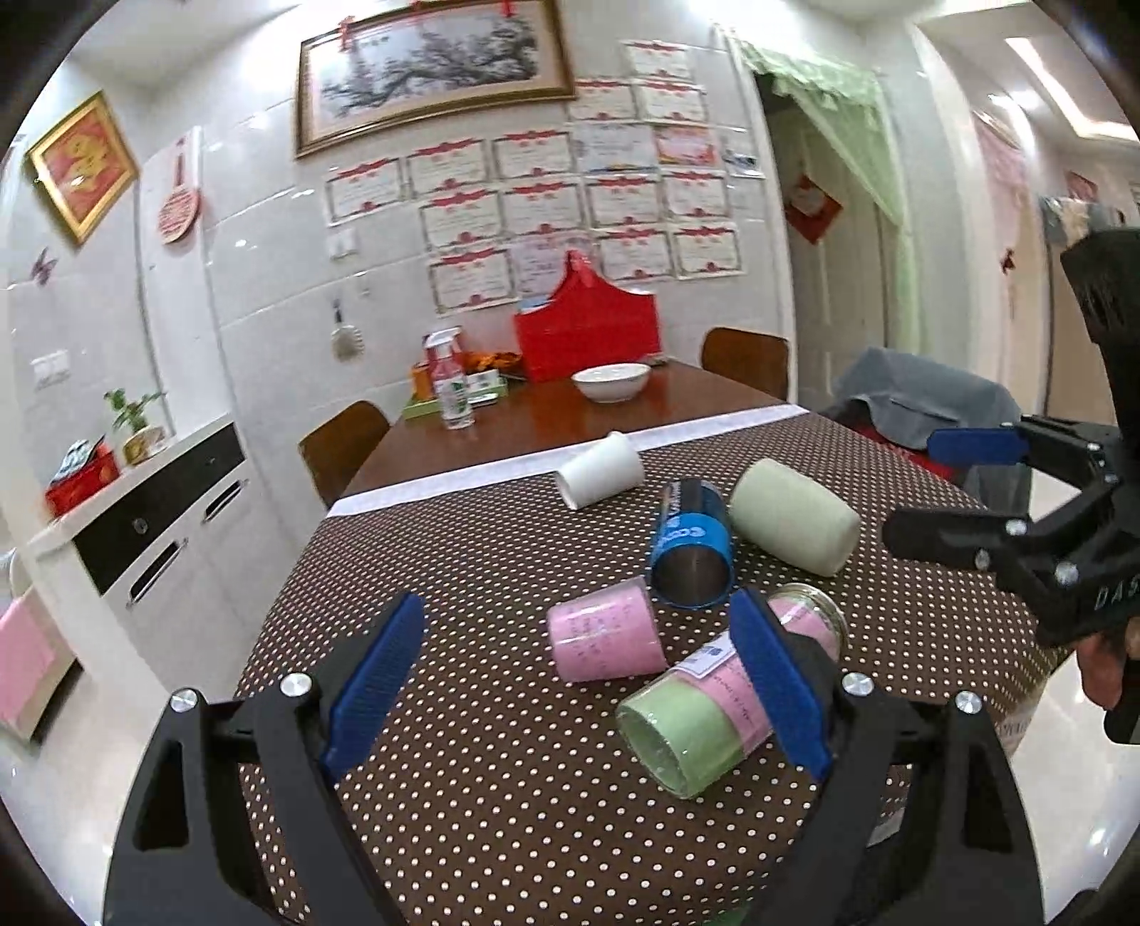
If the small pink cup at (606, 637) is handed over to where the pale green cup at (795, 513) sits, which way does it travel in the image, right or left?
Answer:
right
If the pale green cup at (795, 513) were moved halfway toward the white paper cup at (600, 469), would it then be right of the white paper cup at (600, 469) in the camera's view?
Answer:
yes
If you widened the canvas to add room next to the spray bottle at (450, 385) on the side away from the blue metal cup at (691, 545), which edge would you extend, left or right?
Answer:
left
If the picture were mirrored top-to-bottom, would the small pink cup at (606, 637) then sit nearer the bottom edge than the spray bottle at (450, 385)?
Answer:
no
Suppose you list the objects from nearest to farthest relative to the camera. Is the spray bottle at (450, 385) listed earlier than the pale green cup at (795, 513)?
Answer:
no
